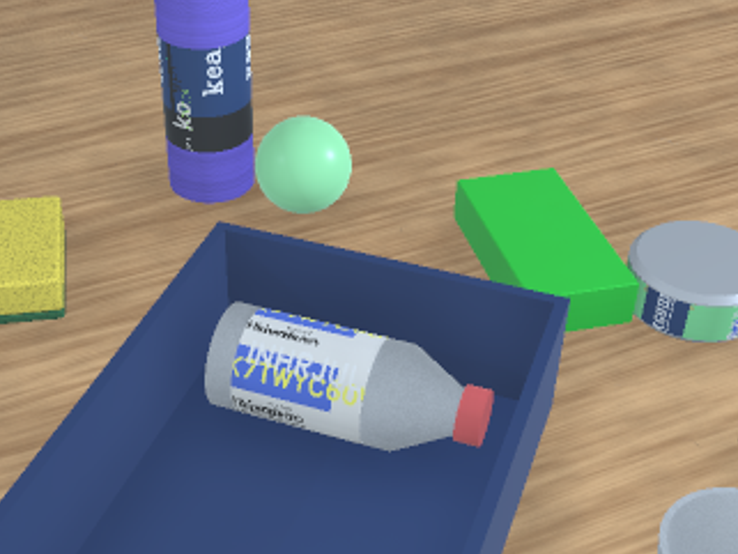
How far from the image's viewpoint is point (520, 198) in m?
0.797

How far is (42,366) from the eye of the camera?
69.6 cm

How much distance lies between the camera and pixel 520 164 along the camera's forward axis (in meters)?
0.889

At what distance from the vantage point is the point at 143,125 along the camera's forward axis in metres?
0.921

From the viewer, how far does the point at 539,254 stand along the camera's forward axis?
74.8cm

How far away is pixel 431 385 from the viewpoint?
2.029ft

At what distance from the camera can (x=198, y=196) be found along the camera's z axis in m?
0.836
